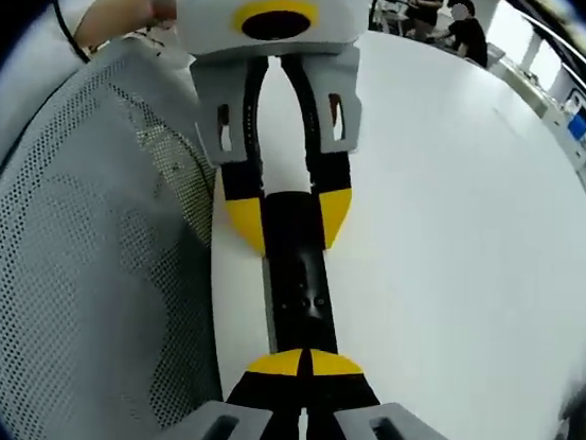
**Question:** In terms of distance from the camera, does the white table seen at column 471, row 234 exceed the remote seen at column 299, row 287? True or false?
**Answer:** True.

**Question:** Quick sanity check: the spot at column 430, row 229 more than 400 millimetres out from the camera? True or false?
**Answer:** False.

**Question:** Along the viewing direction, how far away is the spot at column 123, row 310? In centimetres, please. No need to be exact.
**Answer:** 14 centimetres.

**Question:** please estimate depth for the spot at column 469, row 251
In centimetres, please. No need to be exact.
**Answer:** 16 centimetres.

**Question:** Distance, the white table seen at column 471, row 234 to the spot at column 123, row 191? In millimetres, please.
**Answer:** 338 millimetres.

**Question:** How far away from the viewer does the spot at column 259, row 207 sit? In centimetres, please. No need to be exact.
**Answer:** 13 centimetres.

